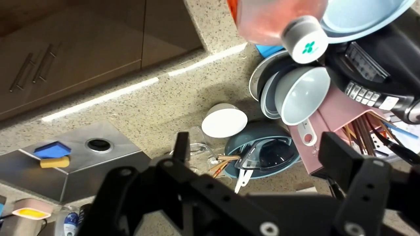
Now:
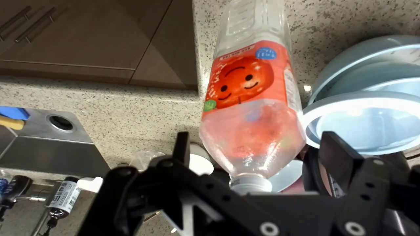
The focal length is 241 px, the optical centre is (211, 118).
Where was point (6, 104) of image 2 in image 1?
[48, 135]
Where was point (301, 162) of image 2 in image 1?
[324, 69]
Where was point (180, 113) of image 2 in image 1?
[196, 77]
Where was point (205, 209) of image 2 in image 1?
on the gripper
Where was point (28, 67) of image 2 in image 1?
[52, 97]
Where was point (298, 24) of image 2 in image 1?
out of view
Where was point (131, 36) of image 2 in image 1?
[125, 36]
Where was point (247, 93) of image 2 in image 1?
out of view
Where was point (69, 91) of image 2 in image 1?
[95, 99]
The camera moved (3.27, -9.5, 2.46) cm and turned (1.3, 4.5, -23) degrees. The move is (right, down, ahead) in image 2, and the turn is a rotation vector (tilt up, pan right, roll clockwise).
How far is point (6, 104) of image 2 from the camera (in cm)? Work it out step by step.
Same point in image 1: (48, 135)
Lens distortion: small
With the camera's turn undone = (48, 135) rotated by (-1.3, -4.5, 23) degrees = (25, 69)
Shift in y = 69 − 104 = -35 px
Pixels from centre = 69 − 118 = -49 px
Depth = (focal length × move down − pixels from centre × move ahead) ÷ shift = (241 × (-9.5) − (-49) × 2.46) ÷ (-35) = (-2289.5 − (-120.54)) ÷ (-35) = -2168.96 ÷ (-35) = 62.0 cm
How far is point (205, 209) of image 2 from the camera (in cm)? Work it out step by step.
Same point in image 1: it moves with the camera, so can't triangulate
Depth by eye ≈ 8.5 cm
